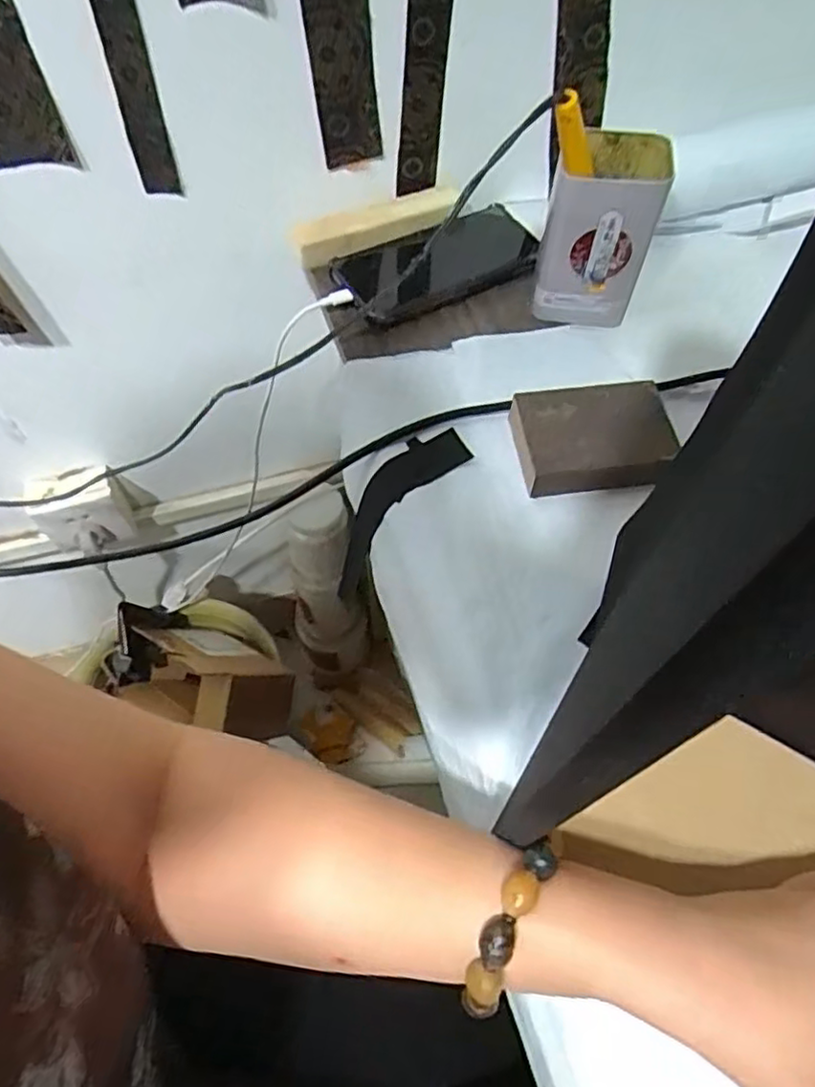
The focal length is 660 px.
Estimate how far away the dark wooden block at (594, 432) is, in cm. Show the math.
Edge pixels: (515, 448), (674, 430)
True size ≈ 10.7 cm
Size in pixels = √((674 − 515)² + (448 − 430)²) = 160 px
Depth = focal length × true size ÷ size in pixels = 660 × 10.7 ÷ 160 = 44.1 cm
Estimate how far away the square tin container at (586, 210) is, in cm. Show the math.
Edge pixels: (623, 132), (583, 326)
True size ≈ 14.4 cm
Size in pixels = √((623 − 583)² + (326 − 132)²) = 198 px
Depth = focal length × true size ÷ size in pixels = 660 × 14.4 ÷ 198 = 48.0 cm
